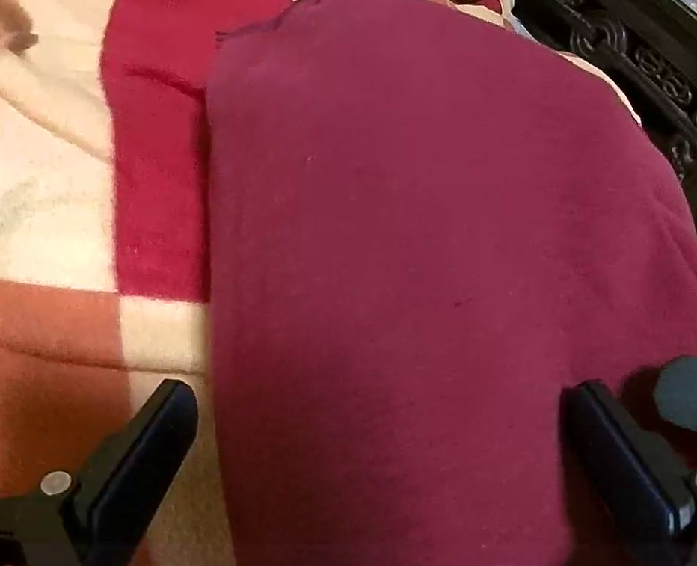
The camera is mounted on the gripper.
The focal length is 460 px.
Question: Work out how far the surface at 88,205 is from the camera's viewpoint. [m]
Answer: 0.121

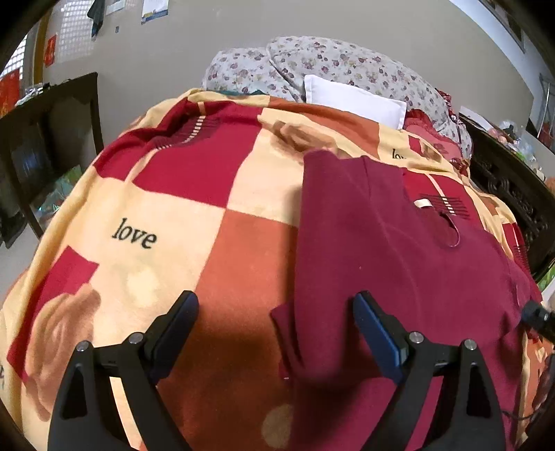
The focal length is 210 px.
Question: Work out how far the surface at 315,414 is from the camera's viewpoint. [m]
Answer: 0.101

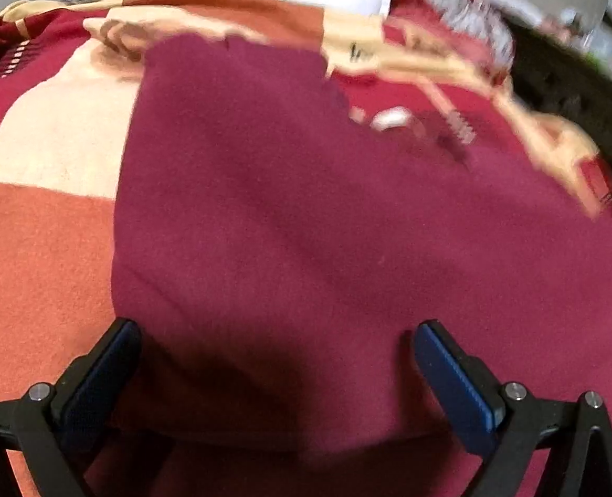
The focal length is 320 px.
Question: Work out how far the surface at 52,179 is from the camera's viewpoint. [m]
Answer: 0.115

